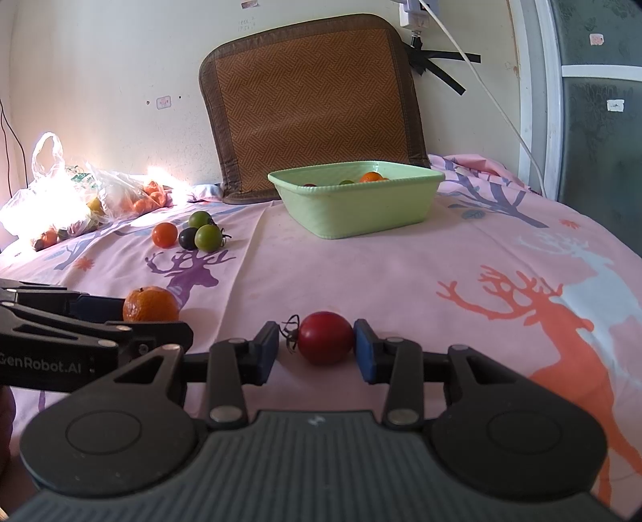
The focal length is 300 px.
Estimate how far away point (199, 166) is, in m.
0.559
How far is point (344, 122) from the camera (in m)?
0.496
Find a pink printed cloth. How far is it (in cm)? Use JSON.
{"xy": [504, 272], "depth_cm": 20.2}
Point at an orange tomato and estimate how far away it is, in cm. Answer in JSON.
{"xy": [163, 234], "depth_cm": 30.7}
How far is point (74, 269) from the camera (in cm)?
26.7
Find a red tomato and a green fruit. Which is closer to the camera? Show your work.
Red tomato: pixel (326, 337), depth ≈ 13.0 cm
Green fruit: pixel (208, 240), depth ≈ 27.9 cm
Depths: 13.0 < 27.9
Closer: red tomato
